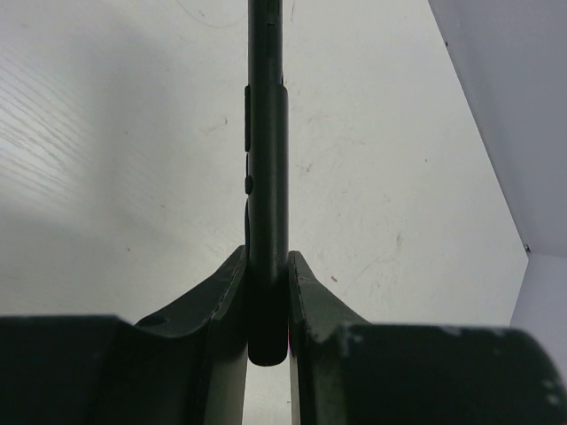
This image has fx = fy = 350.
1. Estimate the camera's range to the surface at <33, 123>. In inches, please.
7.3
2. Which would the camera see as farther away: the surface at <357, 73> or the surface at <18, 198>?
surface at <357, 73>
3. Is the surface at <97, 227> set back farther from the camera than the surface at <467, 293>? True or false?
False
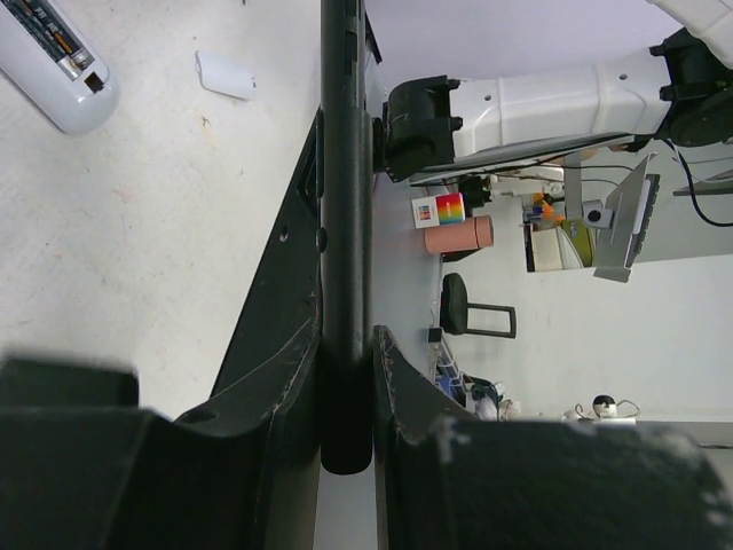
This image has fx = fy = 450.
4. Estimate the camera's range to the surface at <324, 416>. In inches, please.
4.3
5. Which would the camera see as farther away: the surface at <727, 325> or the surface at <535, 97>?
surface at <727, 325>
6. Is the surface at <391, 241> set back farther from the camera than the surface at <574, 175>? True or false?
False
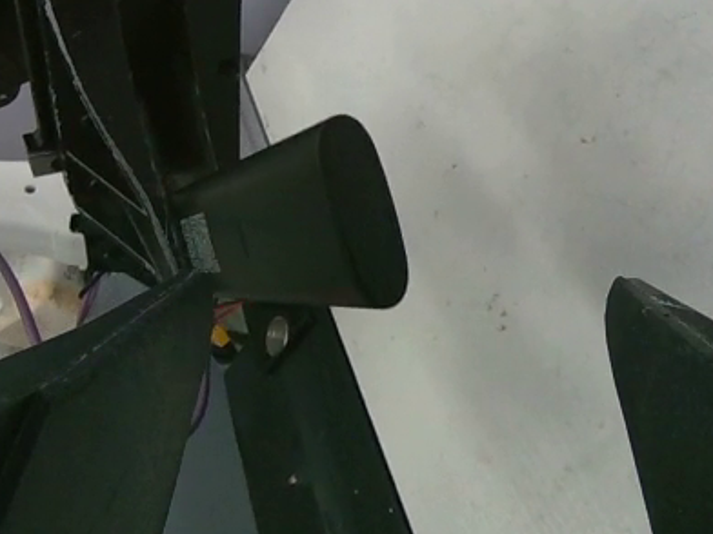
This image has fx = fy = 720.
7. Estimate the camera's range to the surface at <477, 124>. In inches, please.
17.0
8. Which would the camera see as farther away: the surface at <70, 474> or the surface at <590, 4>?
surface at <590, 4>
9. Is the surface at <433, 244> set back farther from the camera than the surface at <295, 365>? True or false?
False
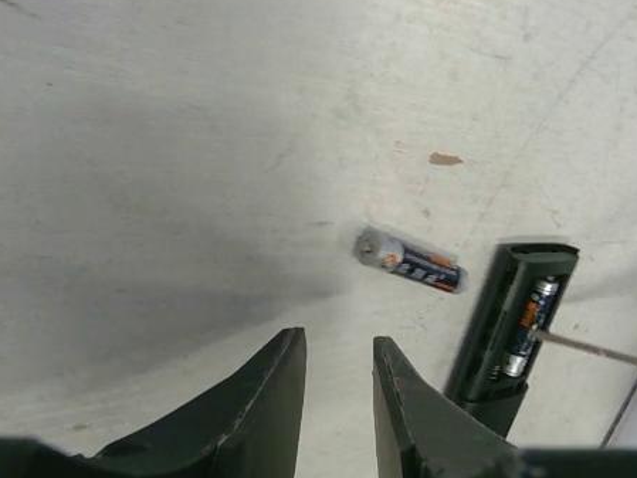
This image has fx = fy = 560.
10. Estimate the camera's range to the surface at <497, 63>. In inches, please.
6.1
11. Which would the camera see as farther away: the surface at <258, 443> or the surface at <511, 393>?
surface at <511, 393>
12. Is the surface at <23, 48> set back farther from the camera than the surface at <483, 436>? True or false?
True
